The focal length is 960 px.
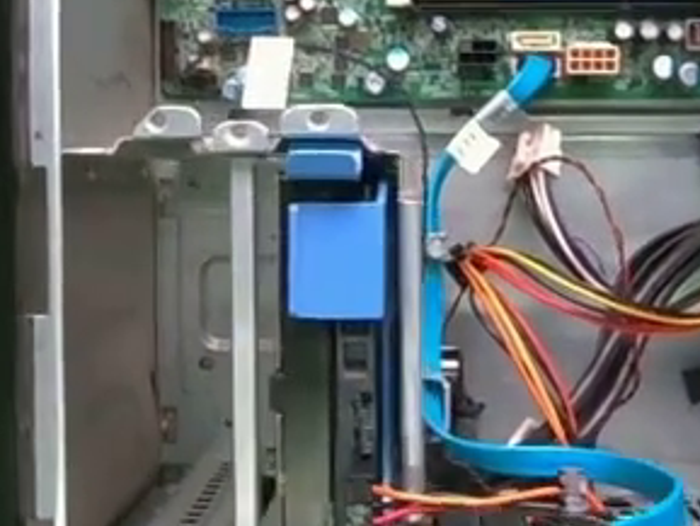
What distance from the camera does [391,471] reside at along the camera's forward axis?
228 millimetres

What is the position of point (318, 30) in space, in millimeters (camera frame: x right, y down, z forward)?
(-11, -85, 347)

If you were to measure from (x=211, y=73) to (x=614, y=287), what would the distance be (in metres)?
0.16

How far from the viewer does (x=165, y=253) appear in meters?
0.38

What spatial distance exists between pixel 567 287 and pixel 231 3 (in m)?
0.16

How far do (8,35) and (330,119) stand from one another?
0.227 feet

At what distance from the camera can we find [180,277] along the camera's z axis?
37.6 centimetres

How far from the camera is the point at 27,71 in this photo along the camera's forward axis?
20.6cm

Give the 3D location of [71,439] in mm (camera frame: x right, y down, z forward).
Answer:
(-77, 48, 276)

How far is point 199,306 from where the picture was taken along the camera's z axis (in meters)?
0.38

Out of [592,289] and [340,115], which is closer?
[340,115]

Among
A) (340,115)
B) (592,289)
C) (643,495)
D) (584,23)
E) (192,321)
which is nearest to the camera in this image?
(340,115)

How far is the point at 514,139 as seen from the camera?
35.5 centimetres

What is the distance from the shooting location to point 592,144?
0.35 m

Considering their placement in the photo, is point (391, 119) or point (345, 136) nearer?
point (345, 136)

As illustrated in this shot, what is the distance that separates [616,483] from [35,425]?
138 millimetres

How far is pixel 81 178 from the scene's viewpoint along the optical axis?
0.29 metres

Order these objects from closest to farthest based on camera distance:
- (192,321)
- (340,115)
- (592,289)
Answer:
(340,115) → (592,289) → (192,321)

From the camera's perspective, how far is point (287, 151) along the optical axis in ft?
0.71

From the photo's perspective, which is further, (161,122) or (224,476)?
(224,476)

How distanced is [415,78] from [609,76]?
71mm

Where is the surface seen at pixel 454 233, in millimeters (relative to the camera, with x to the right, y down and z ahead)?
(39, -11, 360)

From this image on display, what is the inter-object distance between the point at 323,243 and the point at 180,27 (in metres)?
0.17
